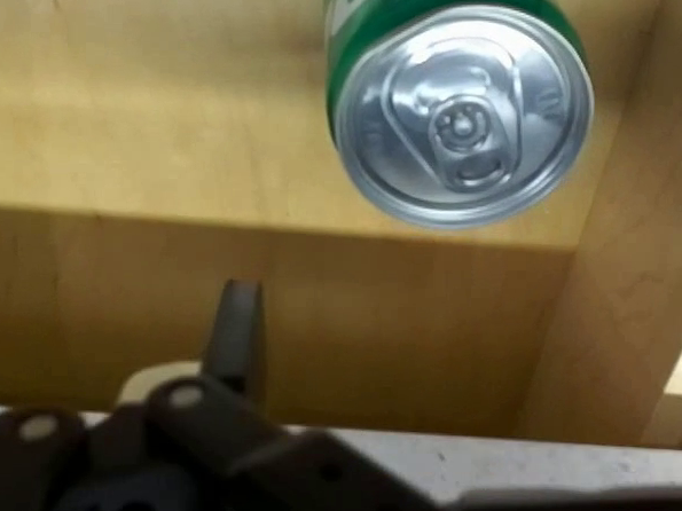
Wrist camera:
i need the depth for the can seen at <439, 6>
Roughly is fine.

16cm

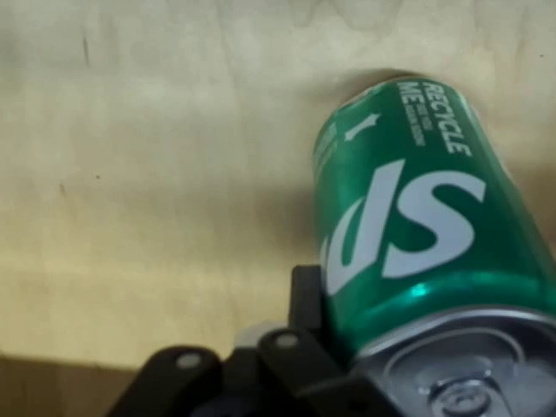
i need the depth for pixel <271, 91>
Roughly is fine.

21cm

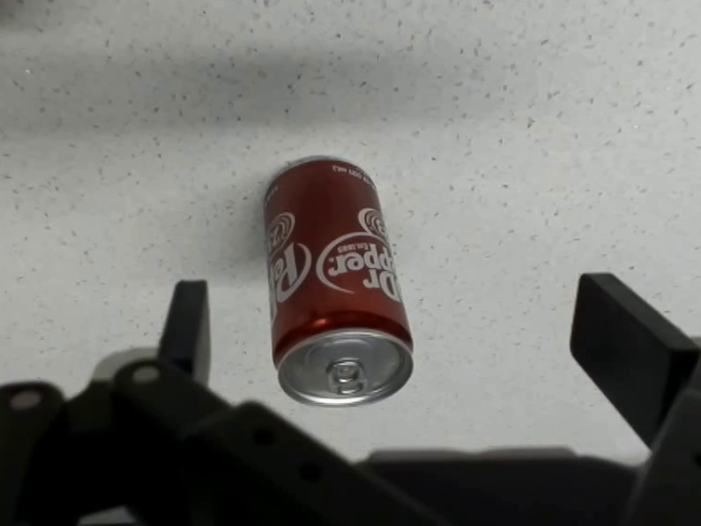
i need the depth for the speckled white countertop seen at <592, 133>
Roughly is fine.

34cm

